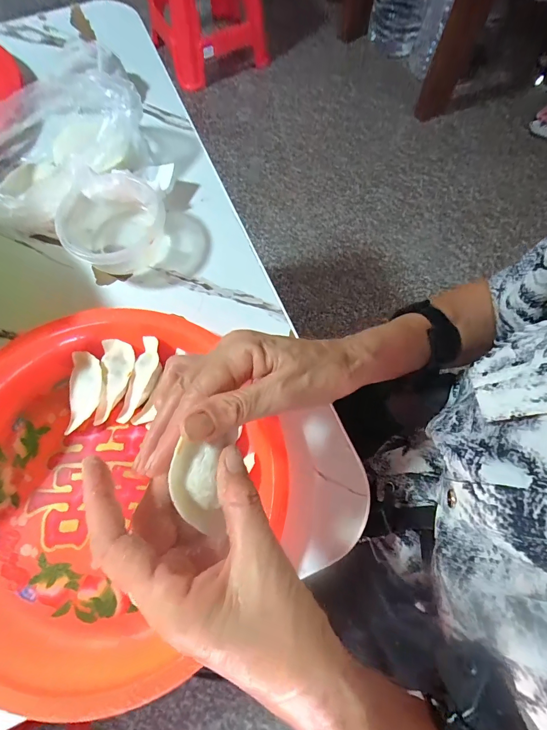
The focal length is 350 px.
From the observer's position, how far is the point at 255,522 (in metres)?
0.17

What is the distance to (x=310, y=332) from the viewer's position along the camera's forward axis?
1.09 metres

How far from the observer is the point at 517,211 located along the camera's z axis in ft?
3.61

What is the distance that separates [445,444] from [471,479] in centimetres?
3.1

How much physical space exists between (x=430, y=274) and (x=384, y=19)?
2.434ft

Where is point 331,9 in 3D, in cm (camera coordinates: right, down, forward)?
(21.8, -133.4, 133.2)

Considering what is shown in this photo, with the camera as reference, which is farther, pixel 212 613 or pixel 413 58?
pixel 413 58

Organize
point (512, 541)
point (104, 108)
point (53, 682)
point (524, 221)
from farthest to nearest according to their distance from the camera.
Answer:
point (524, 221), point (104, 108), point (53, 682), point (512, 541)

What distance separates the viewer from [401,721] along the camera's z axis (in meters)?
0.18

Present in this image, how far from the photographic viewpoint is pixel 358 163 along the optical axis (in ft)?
3.92

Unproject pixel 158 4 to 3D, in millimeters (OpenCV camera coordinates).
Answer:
(-389, -1212, 1195)

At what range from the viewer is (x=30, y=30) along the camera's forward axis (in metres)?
0.48

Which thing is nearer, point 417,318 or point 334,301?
point 417,318

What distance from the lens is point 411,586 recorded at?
12.62 inches

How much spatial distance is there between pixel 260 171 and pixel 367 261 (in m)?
0.51

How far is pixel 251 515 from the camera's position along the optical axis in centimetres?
17.5

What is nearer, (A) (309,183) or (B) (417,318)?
(B) (417,318)

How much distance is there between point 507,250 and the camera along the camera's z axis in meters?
1.06

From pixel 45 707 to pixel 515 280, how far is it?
45.3cm

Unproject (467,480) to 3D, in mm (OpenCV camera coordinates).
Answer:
(117, 69, 214)

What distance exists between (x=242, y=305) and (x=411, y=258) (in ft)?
3.00

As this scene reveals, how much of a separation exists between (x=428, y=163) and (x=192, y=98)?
32.45 inches

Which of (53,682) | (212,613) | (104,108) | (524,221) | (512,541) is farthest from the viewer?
(524,221)
